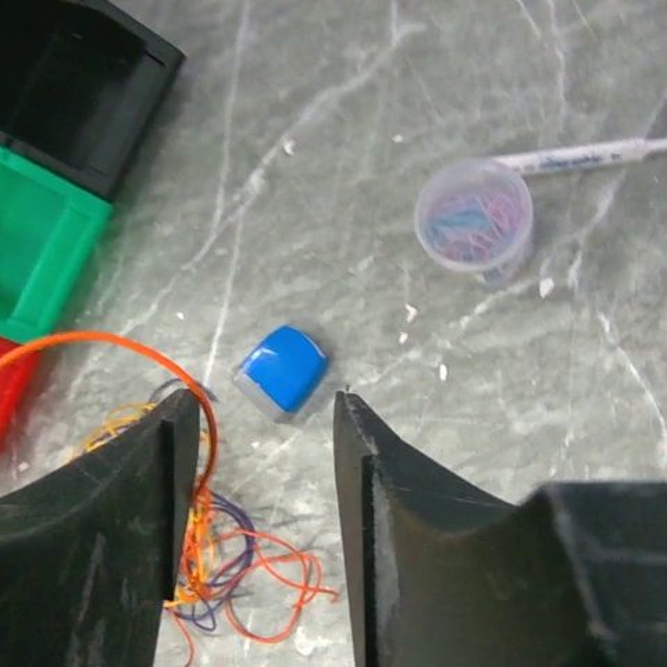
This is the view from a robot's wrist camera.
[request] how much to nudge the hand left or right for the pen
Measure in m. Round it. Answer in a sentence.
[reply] For the fingers to line up with the pen, the hand should shift 0.18m to the right.
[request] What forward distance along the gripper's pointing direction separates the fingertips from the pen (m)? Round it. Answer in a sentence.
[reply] In the pointing direction, the distance still to close between the jaws and the pen is 0.21m.
